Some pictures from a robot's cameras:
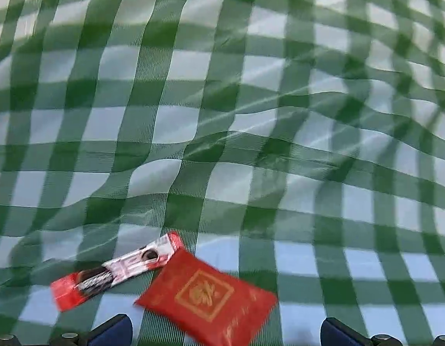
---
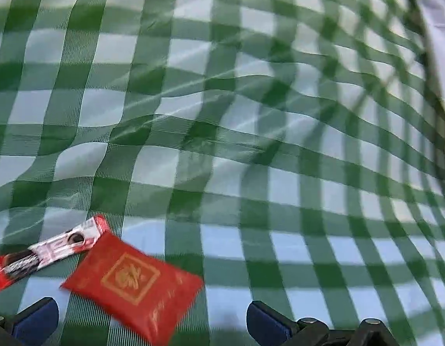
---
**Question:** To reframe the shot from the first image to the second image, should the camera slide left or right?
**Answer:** right

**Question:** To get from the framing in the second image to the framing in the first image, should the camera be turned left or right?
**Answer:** left

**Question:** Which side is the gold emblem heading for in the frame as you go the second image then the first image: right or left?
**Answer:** right

